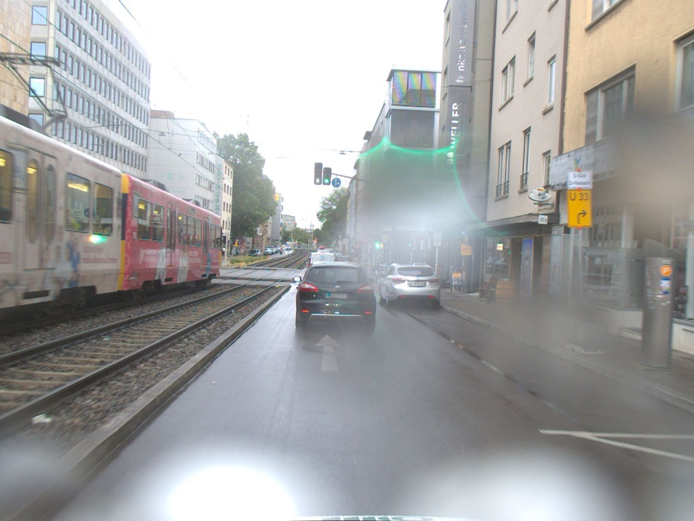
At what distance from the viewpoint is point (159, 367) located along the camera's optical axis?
981cm

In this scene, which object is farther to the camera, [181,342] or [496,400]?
[181,342]

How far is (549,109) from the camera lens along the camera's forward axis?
20966 mm

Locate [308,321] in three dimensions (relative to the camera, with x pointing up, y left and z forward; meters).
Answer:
(-1.22, 0.81, 14.67)

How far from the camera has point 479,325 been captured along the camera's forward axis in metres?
18.3

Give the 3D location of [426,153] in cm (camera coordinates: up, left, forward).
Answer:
(893, -697, 6142)

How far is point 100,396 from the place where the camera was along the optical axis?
7.63m

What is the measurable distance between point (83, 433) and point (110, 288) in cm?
1178

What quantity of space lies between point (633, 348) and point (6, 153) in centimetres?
1140

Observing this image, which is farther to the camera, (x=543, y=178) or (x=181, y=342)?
(x=543, y=178)

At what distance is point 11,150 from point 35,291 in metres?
2.54

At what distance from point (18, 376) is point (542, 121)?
17.0m

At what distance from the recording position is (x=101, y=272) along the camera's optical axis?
16.2 m

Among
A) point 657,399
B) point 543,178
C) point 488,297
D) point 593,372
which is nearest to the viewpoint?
point 657,399

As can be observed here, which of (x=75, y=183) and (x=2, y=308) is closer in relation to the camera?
(x=2, y=308)

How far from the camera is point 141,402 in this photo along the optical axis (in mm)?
6739

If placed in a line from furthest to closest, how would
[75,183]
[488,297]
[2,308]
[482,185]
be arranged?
[482,185] > [488,297] > [75,183] > [2,308]

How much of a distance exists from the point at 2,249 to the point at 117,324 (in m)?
4.91

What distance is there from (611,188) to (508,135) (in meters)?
11.2

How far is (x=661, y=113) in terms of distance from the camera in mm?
13607

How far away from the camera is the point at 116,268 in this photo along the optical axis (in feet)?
56.8

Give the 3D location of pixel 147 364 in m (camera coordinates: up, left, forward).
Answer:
(-1.44, 2.90, 10.15)

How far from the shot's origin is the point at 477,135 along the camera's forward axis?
30.2 m
